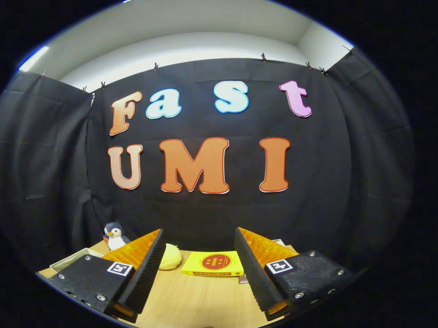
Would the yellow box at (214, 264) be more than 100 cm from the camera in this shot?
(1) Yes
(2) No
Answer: 2
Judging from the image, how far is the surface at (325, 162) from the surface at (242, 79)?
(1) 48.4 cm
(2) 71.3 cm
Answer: 2
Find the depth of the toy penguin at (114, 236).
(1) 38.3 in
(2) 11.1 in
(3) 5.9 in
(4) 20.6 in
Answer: 4
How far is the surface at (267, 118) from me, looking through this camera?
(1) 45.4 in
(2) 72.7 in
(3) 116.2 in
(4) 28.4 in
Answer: 4
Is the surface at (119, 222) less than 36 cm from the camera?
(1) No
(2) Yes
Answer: 1
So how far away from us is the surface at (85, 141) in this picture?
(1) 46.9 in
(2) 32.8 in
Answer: 2
